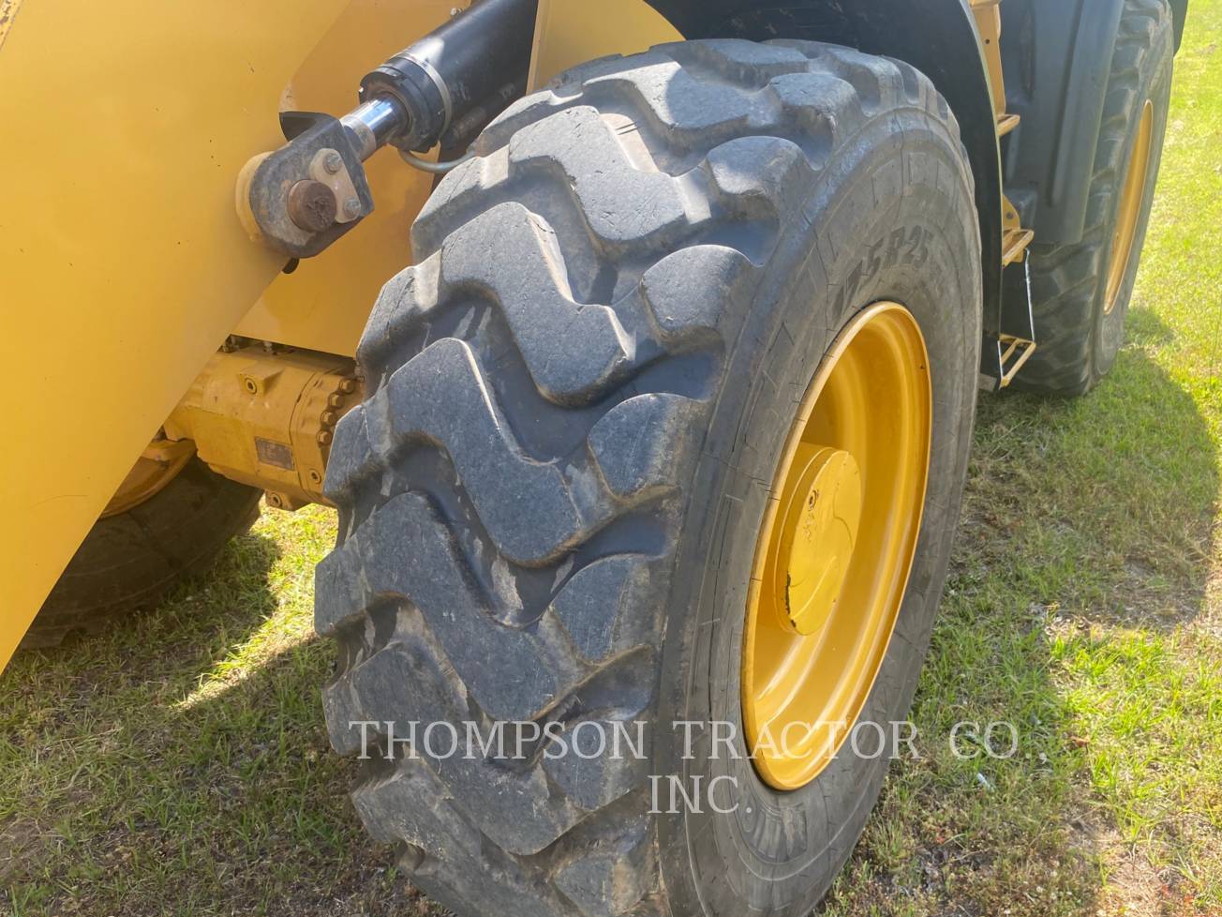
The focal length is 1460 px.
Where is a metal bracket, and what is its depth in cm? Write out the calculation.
Pixel: (305, 187)
Edges: (267, 243), (344, 127)
Apparent size = √((344 − 267)² + (243 − 127)²) = 139 px
Real size ≈ 18.6 cm
Distance from the camera = focal length × real size ÷ apparent size = 1460 × 18.6 ÷ 139 = 195.4 cm
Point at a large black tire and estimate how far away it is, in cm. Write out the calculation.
Pixel: (144, 552)
Edges: (21, 644), (245, 485)
Apparent size = √((245 − 21)² + (644 − 485)²) = 275 px
Real size ≈ 63.3 cm
Distance from the camera = focal length × real size ÷ apparent size = 1460 × 63.3 ÷ 275 = 336.1 cm
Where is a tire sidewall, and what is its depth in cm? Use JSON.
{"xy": [784, 346], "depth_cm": 199.2}
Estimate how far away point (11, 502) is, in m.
1.779
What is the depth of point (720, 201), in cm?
191.7
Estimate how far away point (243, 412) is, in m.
2.548
